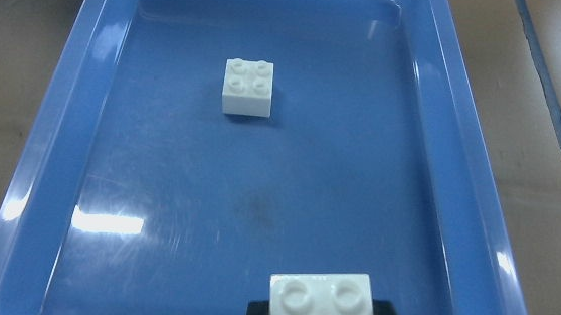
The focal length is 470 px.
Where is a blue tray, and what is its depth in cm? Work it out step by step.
Pixel: (154, 209)
Endpoints: (21, 157), (485, 154)
Apparent size = √((485 - 21)² + (157 - 154)²) = 464 px
Actual size ≈ 26.4 cm
Depth = focal length · actual size / apparent size = 470 · 26.4 / 464 = 26.7 cm
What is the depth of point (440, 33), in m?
0.343
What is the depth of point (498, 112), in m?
0.347
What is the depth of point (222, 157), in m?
0.297
